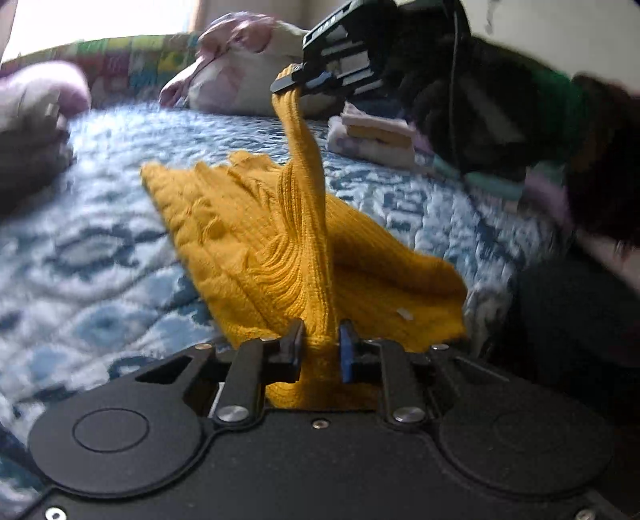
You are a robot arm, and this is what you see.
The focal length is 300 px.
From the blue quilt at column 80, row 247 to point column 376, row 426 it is 27.5 cm.
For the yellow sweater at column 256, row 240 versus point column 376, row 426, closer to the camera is point column 376, row 426.
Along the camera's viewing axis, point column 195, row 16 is 121.8 cm out.
